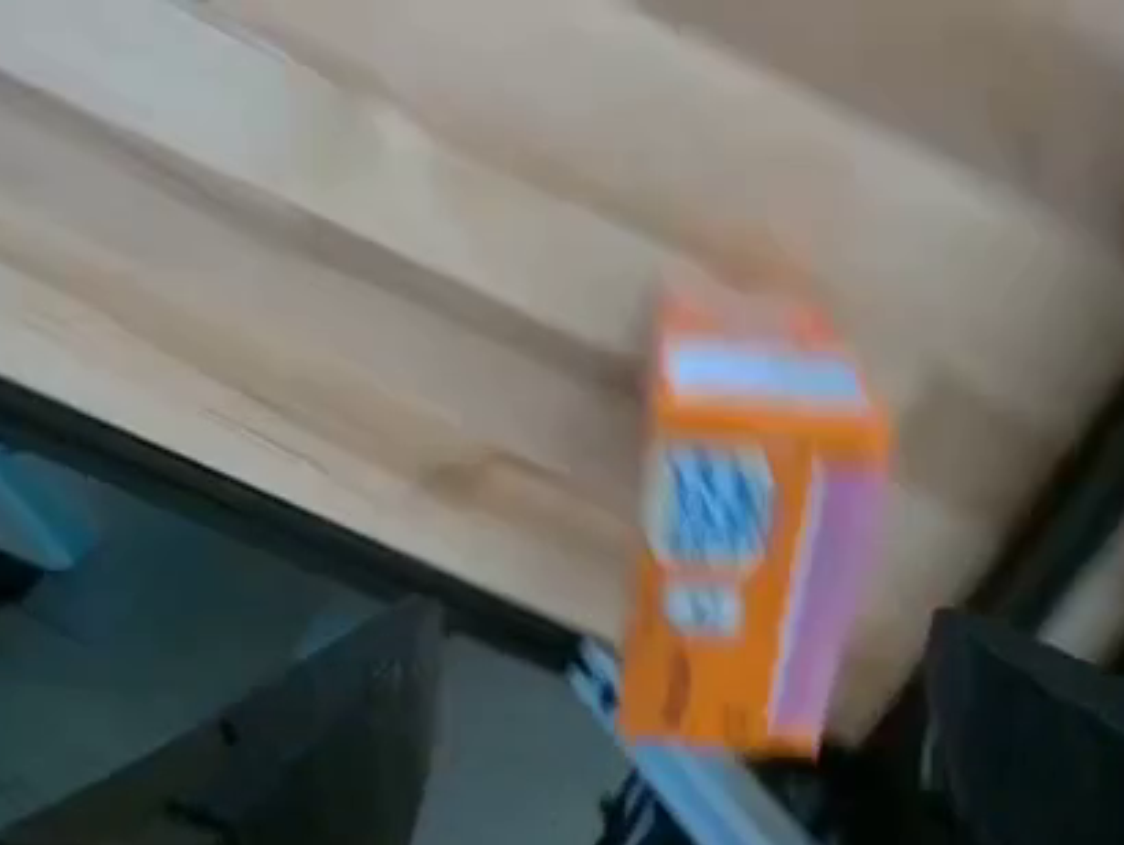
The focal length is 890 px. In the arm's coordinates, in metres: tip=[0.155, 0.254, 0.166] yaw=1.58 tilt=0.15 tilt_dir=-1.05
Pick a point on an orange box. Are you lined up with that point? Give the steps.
Orange box: pixel (771, 437)
Going straight down, the gripper lands at: (706, 469)
Gap right in the picture ≈ 0.011 m
Gap up in the picture ≈ 0.007 m
Picture right, in the arm's axes = (cos(yaw), sin(yaw)) = (cos(1.58), sin(1.58)) = (-0.009, 1.000)
Picture up, in the arm's axes = (-sin(yaw), cos(yaw)) = (-1.000, -0.009)
Move = gap right · picture right + gap up · picture up = 0.011 · (-0.009, 1.000) + 0.007 · (-1.000, -0.009) = (-0.007, 0.011) m
New position = tip + move = (0.155, 0.254) + (-0.007, 0.011) = (0.148, 0.265) m
Distance to move = √((-0.007)² + 0.011²) = 0.013 m
Lined up (within 0.02 m)? 0.013 < 0.02, so yes
